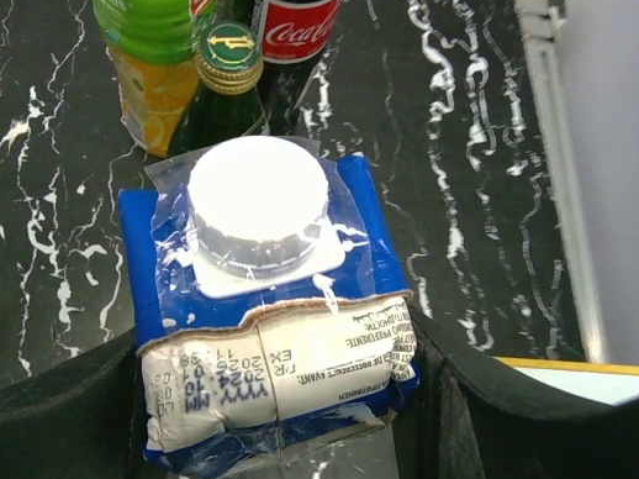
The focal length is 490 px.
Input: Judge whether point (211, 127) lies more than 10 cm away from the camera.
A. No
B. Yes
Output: B.
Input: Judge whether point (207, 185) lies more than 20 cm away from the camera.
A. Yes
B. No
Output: B.
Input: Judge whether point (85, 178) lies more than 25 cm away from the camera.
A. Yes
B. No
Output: A.
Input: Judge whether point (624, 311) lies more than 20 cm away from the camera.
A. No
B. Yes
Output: B.
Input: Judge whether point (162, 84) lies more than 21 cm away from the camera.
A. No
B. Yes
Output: B.
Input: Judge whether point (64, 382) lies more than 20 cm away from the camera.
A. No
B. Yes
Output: A.
